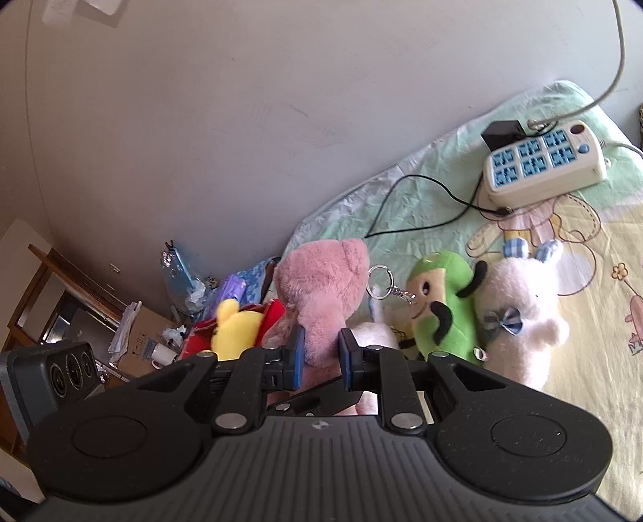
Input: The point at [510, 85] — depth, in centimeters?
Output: 38.8 cm
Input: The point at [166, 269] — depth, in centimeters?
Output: 121.2 cm
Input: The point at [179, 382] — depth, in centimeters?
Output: 7.1 cm
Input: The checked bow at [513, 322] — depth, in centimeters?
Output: 19.1 cm
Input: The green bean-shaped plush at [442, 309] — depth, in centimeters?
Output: 22.2 cm
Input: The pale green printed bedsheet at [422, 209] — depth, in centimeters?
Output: 45.3 cm
